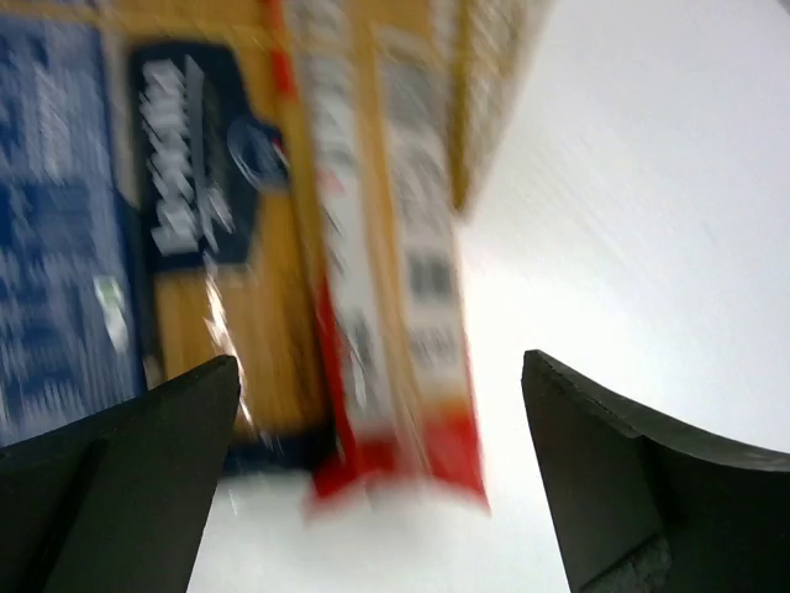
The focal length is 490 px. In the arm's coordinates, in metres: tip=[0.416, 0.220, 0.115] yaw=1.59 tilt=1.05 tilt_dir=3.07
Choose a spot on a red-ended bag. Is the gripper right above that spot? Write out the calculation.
Red-ended bag: pixel (401, 433)
Going straight down, the gripper lands at: (369, 366)
Offset right in the image ≈ 0.013 m
Offset up in the image ≈ -0.025 m
Image right, in the arm's axes = (cos(yaw), sin(yaw)) = (cos(1.59), sin(1.59)) = (-0.019, 1.000)
Image up, in the arm's axes = (-sin(yaw), cos(yaw)) = (-1.000, -0.019)
Move = offset right × image right + offset up × image up = 0.013 × (-0.019, 1.000) + (-0.025) × (-1.000, -0.019) = (0.025, 0.013) m
Goal = tip + move = (0.416, 0.220) + (0.025, 0.013) = (0.441, 0.233) m
Length of the move = √(0.025² + 0.013²) = 0.028 m
Lined up (within 0.02 m)? 0.028 ≥ 0.02, so no
